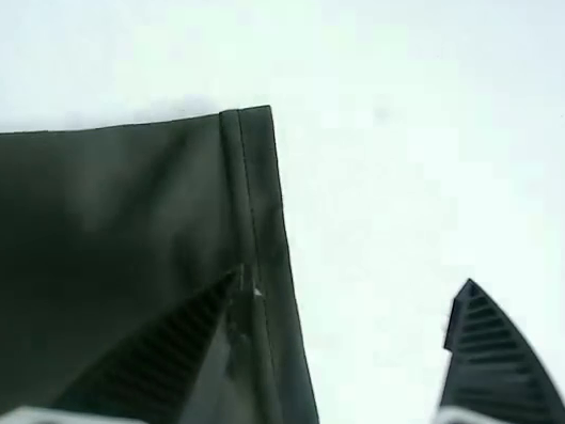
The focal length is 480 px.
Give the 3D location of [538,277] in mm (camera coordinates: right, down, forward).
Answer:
(120, 30, 226)

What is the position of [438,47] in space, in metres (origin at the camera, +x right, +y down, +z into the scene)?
(0.076, -0.080, 0.237)

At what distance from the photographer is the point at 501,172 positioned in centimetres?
23.2

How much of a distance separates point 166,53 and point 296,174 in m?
0.073

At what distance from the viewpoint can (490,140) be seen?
0.768ft

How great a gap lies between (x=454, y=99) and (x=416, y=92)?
0.068 feet

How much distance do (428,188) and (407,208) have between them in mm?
15

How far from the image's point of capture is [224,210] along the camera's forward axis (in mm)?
181

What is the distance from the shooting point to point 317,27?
0.220 meters

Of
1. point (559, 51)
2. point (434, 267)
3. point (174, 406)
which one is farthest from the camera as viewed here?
point (559, 51)

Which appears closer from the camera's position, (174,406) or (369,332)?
(174,406)

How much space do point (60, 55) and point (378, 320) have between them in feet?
0.541

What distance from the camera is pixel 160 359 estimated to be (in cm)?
9.6

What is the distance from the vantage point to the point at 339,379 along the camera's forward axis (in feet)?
0.627

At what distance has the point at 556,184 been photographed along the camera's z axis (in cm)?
23.9

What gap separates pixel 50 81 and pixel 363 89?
0.428 feet

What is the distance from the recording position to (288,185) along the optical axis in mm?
201

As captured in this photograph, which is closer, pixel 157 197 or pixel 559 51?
pixel 157 197

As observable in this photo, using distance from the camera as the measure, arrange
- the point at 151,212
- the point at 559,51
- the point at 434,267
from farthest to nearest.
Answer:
the point at 559,51, the point at 434,267, the point at 151,212

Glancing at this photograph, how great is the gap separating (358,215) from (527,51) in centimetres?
13.4

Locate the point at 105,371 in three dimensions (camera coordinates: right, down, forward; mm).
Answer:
(-33, 30, 91)

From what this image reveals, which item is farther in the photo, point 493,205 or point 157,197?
point 493,205

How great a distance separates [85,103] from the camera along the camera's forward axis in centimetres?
18.5
